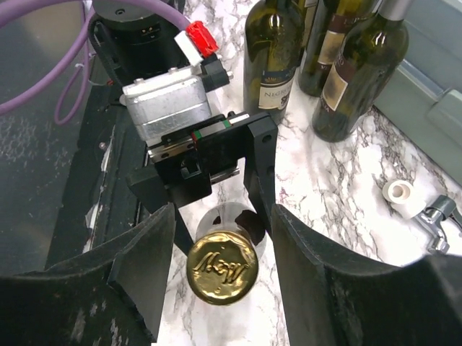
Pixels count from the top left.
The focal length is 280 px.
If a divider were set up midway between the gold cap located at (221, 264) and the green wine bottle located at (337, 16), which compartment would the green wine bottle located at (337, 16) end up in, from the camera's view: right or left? right
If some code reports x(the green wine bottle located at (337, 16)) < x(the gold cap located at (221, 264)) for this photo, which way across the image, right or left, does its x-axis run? left
